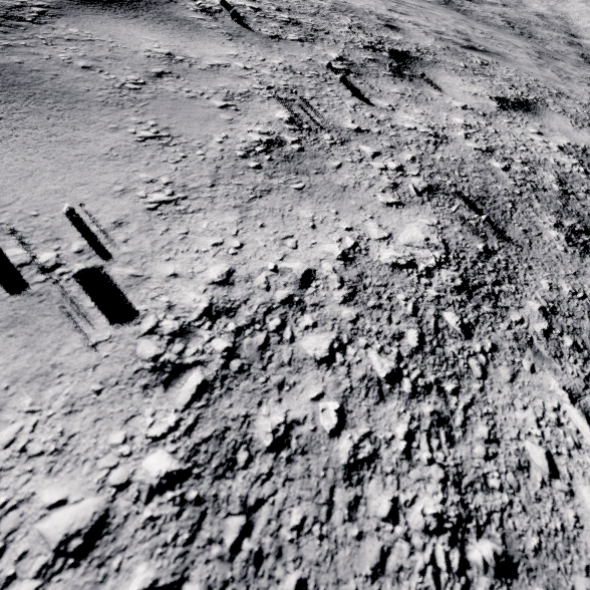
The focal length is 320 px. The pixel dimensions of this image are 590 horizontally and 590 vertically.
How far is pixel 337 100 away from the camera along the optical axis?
5.73 ft

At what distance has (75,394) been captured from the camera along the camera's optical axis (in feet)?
1.76

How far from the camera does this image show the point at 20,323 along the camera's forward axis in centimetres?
59

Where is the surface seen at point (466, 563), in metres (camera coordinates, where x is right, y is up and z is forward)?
(0.27, -0.42, 0.52)

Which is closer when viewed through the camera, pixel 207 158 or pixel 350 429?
pixel 350 429

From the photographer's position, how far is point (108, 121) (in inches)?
43.2

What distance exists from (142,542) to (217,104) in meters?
1.50

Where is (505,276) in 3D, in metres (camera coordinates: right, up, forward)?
(0.67, 0.06, 1.03)

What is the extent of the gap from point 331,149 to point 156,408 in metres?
1.20

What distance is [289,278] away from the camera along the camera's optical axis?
0.82 m

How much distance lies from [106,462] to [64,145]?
0.95m

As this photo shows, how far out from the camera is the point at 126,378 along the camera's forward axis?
573 mm

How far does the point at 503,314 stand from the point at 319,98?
144 cm

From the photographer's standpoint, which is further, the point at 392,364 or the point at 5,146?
the point at 5,146

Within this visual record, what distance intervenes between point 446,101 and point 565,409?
2.21 meters

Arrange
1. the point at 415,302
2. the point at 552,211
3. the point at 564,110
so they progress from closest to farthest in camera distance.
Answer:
the point at 415,302
the point at 552,211
the point at 564,110

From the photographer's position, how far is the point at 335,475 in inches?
21.7

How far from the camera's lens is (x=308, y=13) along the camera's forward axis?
9.98 ft

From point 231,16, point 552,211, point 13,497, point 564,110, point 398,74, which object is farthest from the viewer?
point 564,110

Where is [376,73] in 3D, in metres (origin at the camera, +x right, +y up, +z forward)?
(0.59, 1.60, 2.28)

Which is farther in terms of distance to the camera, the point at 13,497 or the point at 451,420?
the point at 451,420

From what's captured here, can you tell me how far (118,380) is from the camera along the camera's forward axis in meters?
0.57

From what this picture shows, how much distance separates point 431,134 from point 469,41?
178 inches
